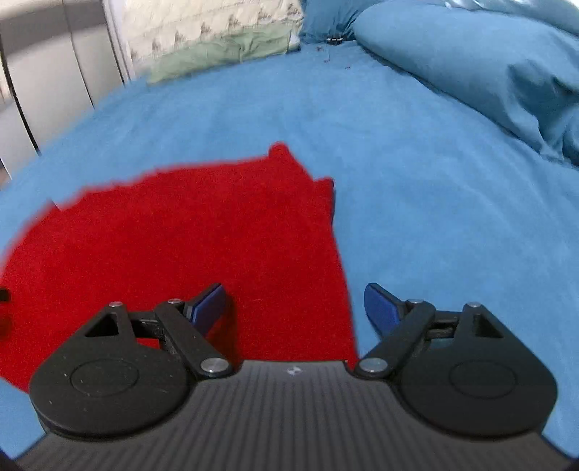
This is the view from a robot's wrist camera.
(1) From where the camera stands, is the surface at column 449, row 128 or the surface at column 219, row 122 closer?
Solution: That would be the surface at column 449, row 128.
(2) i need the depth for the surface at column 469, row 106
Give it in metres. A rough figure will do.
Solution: Approximately 0.33 metres.
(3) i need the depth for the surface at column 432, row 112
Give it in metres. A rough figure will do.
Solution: The depth is 0.33 metres.
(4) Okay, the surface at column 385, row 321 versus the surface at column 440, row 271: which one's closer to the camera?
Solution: That's the surface at column 385, row 321.
